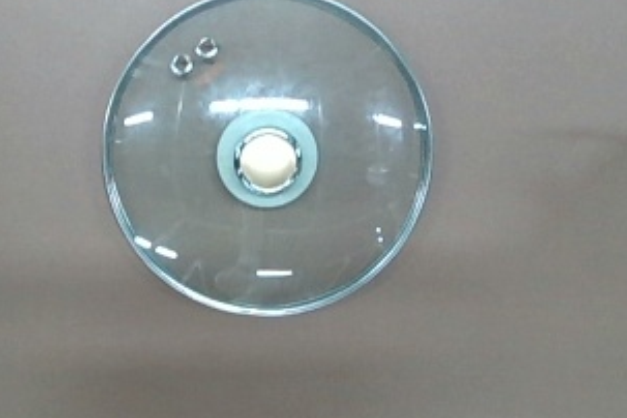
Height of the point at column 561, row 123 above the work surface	0.0 centimetres
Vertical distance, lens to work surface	59.3 centimetres
